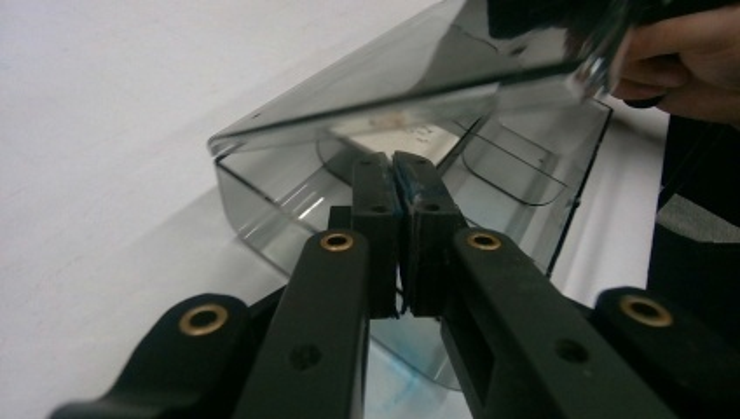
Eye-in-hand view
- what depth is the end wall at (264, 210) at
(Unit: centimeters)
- It's roughly 13.8 centimeters from the lens.
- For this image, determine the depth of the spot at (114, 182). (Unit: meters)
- The camera is 0.175 meters from the spot at (114, 182).
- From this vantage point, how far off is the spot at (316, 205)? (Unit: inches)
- It's about 7.5 inches away.
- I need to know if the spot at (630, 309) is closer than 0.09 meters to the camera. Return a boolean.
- True
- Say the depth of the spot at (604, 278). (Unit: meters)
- 0.199 meters, roughly.
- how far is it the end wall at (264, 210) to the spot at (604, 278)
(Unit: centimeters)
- approx 17.7 centimeters
